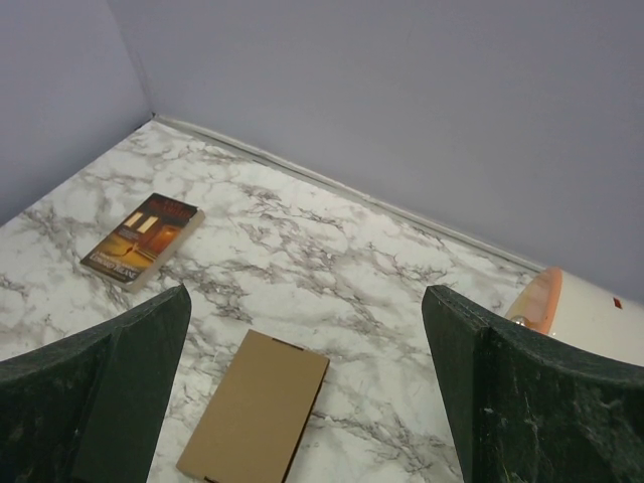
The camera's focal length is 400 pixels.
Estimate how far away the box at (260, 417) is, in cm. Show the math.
True size: about 13.0 cm
Edges: (211, 399), (301, 433)
Size in pixels = sqrt((301 - 211)^2 + (433 - 399)^2) = 96 px
Distance from the camera = focal length * true size / size in pixels = 400 * 13.0 / 96 = 54.2 cm
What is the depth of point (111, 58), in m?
0.876
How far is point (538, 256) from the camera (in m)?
0.711
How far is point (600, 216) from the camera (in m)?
0.604
